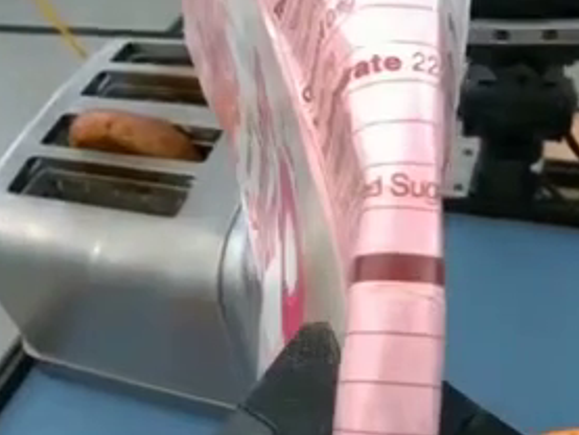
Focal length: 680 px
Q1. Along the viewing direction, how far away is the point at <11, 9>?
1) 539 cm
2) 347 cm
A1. 2

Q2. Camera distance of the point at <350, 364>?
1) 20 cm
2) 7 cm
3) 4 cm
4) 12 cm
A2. 2

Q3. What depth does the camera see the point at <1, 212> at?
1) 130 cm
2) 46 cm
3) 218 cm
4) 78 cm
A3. 2

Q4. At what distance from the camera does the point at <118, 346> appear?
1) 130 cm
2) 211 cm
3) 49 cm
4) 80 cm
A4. 3

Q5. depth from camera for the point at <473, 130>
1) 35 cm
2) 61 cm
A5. 2

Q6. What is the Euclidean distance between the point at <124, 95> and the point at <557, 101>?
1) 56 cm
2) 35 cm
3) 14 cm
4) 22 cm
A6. 2

